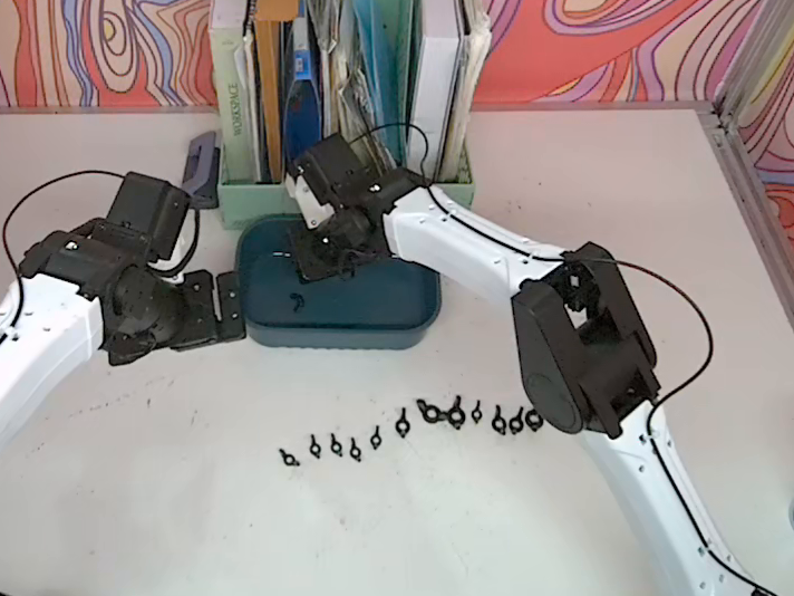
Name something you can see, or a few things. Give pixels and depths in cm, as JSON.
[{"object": "teal plastic storage tray", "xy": [373, 300], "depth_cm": 101.3}, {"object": "blue folder", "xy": [303, 109], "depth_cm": 97.8}, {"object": "grey stapler", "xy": [202, 183], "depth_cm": 107.8}, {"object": "mint green file organizer", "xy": [307, 49], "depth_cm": 98.2}, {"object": "white binder", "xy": [434, 74], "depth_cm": 97.1}]
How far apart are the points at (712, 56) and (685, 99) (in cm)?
8.3
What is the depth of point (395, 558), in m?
0.836
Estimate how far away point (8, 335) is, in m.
0.522
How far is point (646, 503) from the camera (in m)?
0.644
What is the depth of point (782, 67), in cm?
115.2
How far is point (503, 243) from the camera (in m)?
0.684
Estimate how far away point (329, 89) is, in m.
0.991
